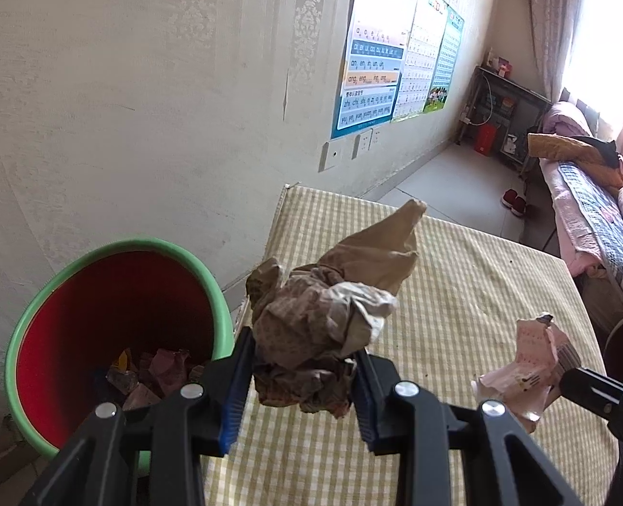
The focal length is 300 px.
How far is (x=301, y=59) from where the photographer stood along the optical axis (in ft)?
1.701

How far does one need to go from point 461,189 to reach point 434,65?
2.517 ft

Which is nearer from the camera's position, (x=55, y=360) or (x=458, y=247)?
(x=55, y=360)

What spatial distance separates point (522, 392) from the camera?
0.117 metres

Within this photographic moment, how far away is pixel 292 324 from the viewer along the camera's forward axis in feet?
0.293

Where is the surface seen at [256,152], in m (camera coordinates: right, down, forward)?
(-0.113, -0.208, 0.580)

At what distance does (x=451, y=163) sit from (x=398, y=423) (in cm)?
213.5

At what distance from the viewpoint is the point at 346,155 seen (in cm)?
90.0

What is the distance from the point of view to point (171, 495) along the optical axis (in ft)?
0.124

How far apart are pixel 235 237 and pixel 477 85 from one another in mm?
2424

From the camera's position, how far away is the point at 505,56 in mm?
1789

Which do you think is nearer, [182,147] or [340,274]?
[340,274]

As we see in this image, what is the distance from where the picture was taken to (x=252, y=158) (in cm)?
58.0

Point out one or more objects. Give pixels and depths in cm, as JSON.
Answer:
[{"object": "green-rimmed red bin", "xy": [110, 314], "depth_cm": 30.8}, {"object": "checked tablecloth", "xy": [447, 295], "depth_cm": 33.5}, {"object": "crumpled brown paper wad", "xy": [327, 314], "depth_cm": 8.5}]

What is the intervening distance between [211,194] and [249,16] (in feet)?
1.126

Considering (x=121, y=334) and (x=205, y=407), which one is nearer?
(x=205, y=407)

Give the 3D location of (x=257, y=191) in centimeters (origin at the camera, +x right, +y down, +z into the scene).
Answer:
(-12.2, -13.9, 65.3)

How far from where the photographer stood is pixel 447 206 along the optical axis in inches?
55.47
